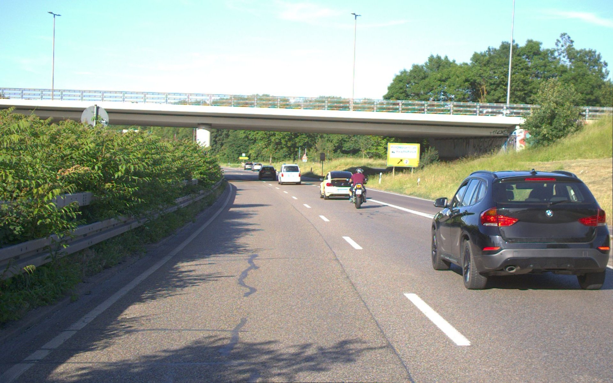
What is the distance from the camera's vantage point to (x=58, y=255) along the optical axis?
12.2 meters

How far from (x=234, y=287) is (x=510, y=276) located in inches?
145

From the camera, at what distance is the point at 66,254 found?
12.4 meters

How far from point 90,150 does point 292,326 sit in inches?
271

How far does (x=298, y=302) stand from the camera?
41.5 feet

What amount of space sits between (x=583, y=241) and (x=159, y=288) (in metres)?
5.40

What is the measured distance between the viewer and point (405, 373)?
27.3 ft

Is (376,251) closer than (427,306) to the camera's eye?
No

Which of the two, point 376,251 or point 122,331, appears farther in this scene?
point 376,251

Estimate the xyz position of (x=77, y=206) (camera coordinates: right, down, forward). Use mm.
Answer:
(-2548, 203, 12276)

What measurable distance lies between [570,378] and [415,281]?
7.07 m

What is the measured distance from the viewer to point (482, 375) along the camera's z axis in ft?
27.0

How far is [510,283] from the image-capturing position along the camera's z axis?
42.9ft

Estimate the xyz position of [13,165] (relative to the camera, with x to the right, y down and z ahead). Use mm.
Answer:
(-3087, -234, 11605)

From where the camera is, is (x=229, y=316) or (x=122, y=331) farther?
(x=229, y=316)

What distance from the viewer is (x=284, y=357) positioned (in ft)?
29.5

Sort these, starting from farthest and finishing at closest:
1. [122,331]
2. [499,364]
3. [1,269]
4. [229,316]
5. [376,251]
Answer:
[376,251], [229,316], [122,331], [1,269], [499,364]

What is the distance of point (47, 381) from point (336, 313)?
4395 mm

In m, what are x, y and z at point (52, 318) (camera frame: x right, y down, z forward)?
(-2.56, 1.32, 11.11)

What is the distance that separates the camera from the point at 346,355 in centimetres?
913

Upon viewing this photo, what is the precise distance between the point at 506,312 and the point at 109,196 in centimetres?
688

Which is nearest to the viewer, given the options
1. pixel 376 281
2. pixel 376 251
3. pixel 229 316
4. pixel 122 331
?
pixel 122 331

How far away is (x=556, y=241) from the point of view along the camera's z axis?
41.4ft
